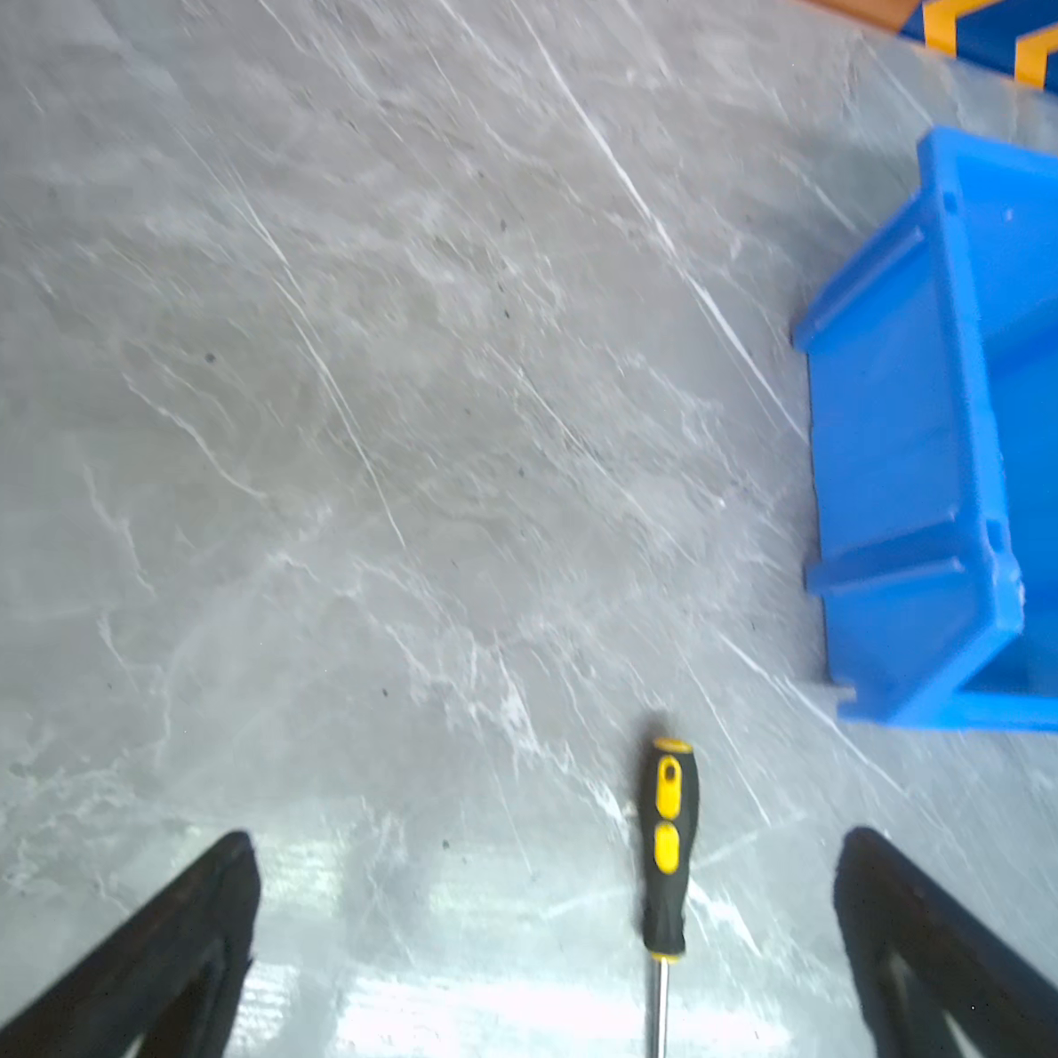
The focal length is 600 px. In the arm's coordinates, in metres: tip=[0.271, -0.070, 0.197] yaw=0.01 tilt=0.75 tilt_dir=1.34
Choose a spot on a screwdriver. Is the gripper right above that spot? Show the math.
Screwdriver: pixel (671, 772)
Spot straight below the gripper: (466, 758)
Error right in the image ≈ 0.090 m
Error up in the image ≈ -0.007 m
Image right, in the arm's axes = (cos(yaw), sin(yaw)) = (cos(0.01), sin(0.01)) = (1.000, 0.010)
Image up, in the arm's axes = (-sin(yaw), cos(yaw)) = (-0.010, 1.000)
Move = error right * image right + error up * image up = 0.090 * (1.000, 0.010) + (-0.007) * (-0.010, 1.000) = (0.090, -0.006) m
New position = tip + move = (0.271, -0.070) + (0.090, -0.006) = (0.361, -0.076) m
Length of the move = sqrt(0.090^2 + (-0.006)^2) = 0.090 m
Lined up (within 0.02 m)? 0.090 >= 0.02, so no
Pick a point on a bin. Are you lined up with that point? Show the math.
Bin: pixel (1056, 575)
Spot straight below the gripper: (466, 758)
Error right in the image ≈ 0.316 m
Error up in the image ≈ 0.082 m
Image right, in the arm's axes = (cos(yaw), sin(yaw)) = (cos(0.01), sin(0.01)) = (1.000, 0.010)
Image up, in the arm's axes = (-sin(yaw), cos(yaw)) = (-0.010, 1.000)
Move = error right * image right + error up * image up = 0.316 * (1.000, 0.010) + 0.082 * (-0.010, 1.000) = (0.315, 0.085) m
New position = tip + move = (0.271, -0.070) + (0.315, 0.085) = (0.586, 0.015) m
Length of the move = sqrt(0.315^2 + 0.085^2) = 0.326 m
Lined up (within 0.02 m)? 0.326 >= 0.02, so no
